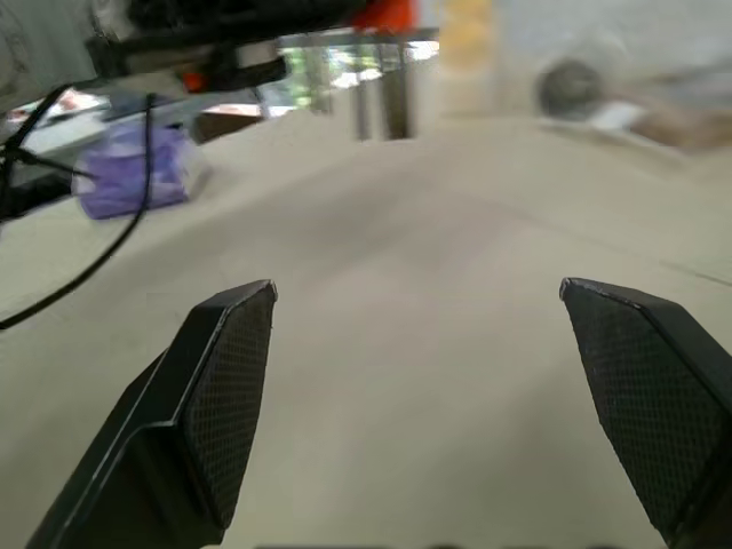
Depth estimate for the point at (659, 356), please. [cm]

about 6.8 centimetres

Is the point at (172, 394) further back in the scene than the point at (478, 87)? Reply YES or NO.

NO

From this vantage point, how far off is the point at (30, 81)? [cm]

about 20.6 centimetres

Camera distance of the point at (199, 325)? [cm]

about 7.2 centimetres

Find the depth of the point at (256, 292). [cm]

about 9.0 centimetres

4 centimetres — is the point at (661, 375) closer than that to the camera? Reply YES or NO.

NO

